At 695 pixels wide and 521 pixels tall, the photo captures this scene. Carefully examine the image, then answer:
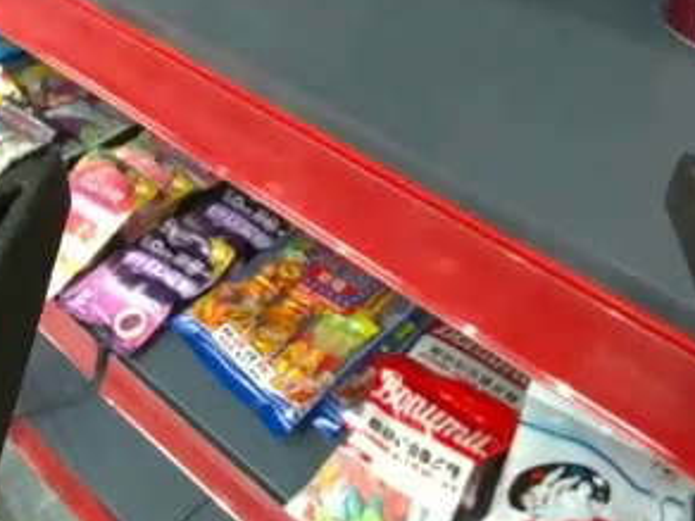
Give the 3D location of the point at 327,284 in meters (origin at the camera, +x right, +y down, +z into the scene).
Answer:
(-0.020, 0.023, 0.749)

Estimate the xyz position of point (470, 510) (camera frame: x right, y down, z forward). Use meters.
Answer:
(0.092, 0.190, 0.616)

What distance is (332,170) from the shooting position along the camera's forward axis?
30.5 cm

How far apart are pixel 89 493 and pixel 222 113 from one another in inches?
34.76

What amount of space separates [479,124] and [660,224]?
0.255 ft

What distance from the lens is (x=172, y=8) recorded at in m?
0.366

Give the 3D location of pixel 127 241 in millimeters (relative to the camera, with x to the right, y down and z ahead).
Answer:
(-234, -19, 824)

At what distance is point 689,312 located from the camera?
0.241 m

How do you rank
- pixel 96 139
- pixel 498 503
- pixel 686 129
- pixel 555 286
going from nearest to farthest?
pixel 555 286, pixel 686 129, pixel 498 503, pixel 96 139

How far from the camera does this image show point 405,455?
2.061 ft

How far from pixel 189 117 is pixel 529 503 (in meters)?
0.404

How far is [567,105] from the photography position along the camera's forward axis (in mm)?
323

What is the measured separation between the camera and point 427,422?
640mm

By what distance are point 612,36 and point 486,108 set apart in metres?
0.090

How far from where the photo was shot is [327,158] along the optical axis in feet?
0.999

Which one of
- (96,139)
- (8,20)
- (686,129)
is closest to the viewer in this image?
(686,129)

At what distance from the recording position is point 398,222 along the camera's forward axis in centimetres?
29.0

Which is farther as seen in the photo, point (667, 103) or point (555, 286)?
point (667, 103)

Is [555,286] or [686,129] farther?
[686,129]

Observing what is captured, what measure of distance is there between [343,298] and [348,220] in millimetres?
436

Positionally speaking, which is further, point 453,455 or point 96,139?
point 96,139

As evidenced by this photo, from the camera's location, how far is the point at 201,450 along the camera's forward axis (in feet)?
2.226

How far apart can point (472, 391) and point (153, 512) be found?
569 millimetres
